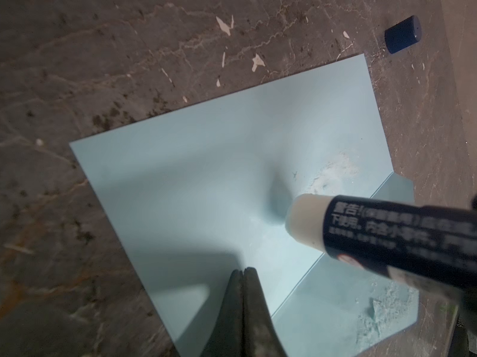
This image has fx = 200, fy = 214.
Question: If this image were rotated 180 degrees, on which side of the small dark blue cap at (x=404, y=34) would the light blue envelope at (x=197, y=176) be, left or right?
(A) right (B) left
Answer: (A)

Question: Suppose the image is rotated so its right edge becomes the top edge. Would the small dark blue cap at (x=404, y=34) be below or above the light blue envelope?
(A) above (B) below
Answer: (A)

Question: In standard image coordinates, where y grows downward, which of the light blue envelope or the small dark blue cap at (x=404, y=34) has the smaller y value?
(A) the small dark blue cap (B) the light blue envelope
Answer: (A)

